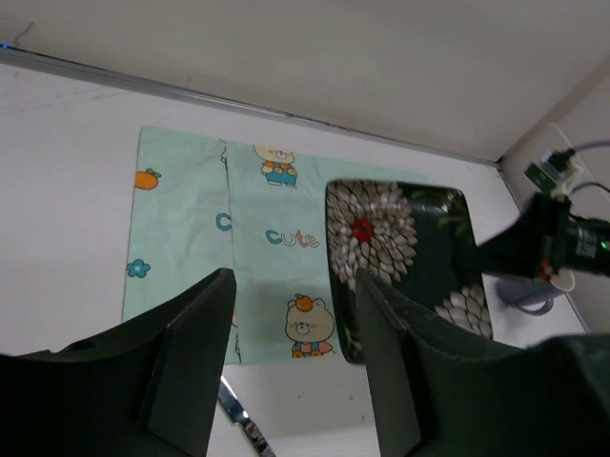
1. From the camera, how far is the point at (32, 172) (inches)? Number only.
17.9
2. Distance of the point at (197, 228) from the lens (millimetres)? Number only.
505
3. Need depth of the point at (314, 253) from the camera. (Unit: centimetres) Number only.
56.2
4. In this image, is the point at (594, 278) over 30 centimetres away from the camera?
yes
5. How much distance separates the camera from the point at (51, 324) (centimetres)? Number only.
37.9
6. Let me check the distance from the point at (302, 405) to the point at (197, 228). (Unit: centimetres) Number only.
26.3
